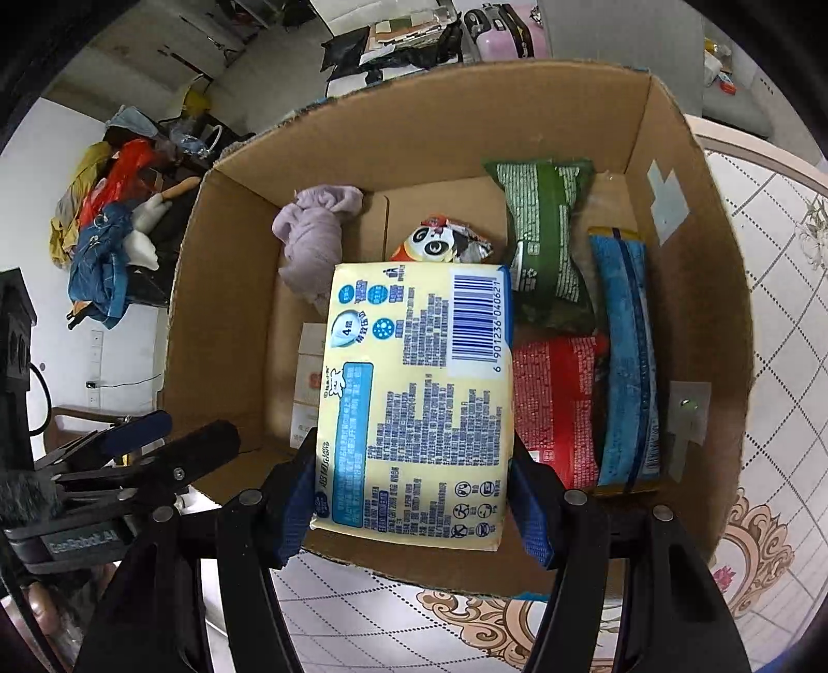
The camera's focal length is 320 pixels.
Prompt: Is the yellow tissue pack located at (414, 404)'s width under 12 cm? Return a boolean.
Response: true

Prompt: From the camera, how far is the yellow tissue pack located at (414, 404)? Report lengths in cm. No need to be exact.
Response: Maybe 9 cm.

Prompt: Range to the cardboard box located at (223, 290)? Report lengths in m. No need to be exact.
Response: It's about 0.24 m away.

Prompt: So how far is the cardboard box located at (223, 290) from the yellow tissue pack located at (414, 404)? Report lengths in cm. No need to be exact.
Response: It comes to 23 cm.

